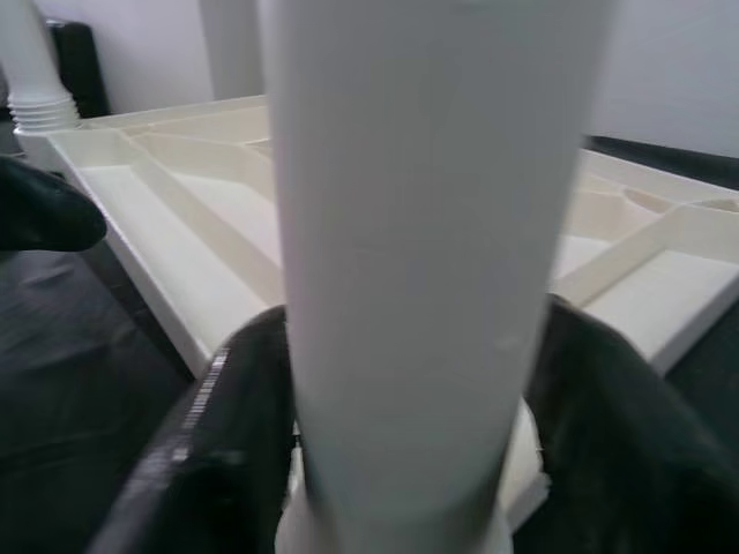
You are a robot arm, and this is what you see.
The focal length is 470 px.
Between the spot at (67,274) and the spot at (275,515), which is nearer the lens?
spot at (275,515)
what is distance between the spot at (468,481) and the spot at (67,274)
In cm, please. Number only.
26.8
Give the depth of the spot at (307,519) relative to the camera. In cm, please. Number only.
7.5
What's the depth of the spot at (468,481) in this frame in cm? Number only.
6.6
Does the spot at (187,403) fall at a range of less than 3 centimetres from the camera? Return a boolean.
false
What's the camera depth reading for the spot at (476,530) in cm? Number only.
7.2
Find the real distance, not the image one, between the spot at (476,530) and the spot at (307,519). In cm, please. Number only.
2.7
